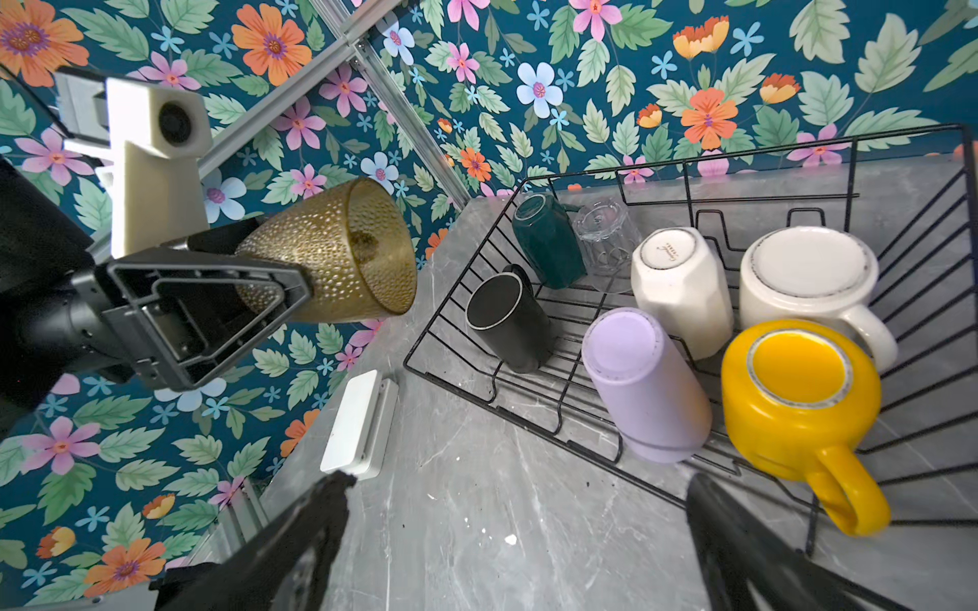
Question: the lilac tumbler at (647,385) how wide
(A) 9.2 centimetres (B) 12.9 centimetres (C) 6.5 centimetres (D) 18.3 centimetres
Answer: (C)

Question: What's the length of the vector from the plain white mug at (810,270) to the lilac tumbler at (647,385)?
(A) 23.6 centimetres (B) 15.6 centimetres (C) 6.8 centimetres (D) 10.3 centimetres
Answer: (B)

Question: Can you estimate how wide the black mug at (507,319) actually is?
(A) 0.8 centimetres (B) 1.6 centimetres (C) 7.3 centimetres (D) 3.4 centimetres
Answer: (C)

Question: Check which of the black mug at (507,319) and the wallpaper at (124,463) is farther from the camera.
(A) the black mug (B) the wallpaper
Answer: (B)

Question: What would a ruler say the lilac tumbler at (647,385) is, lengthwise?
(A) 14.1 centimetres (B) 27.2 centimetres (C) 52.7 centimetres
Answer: (A)

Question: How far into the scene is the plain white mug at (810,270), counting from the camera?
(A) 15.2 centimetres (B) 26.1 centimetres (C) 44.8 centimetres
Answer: (B)

